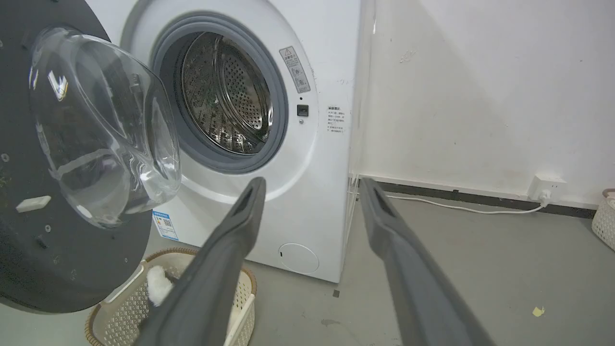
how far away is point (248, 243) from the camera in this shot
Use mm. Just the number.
86

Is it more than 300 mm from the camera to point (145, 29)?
Yep.

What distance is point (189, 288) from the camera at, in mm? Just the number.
61

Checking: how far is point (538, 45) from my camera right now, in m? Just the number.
0.663

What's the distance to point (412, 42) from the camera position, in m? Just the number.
0.757

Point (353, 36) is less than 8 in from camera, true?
Nope.

